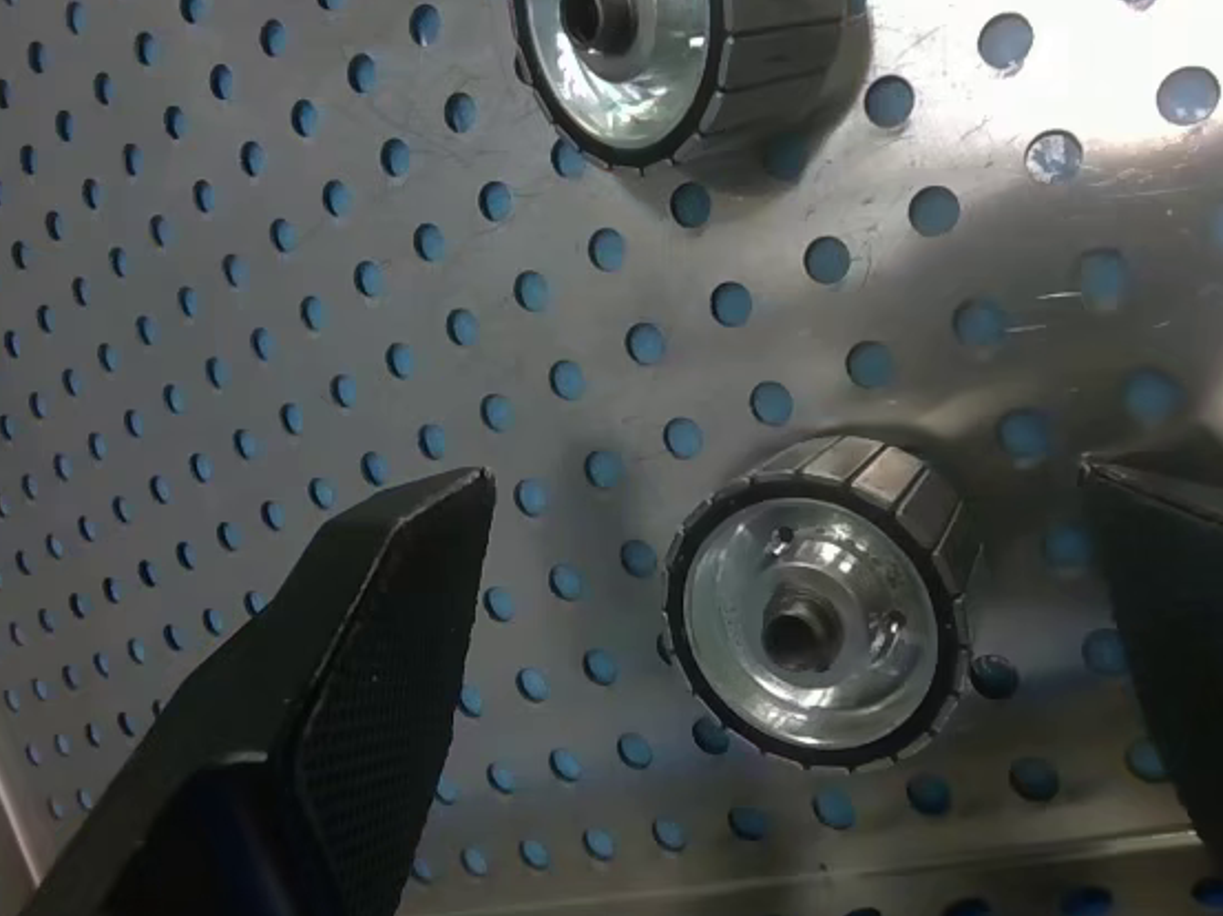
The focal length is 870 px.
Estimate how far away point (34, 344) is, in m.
0.203
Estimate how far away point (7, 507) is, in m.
0.228
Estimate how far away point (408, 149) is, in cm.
14.5
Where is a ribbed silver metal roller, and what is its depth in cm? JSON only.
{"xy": [675, 7], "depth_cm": 9.5}
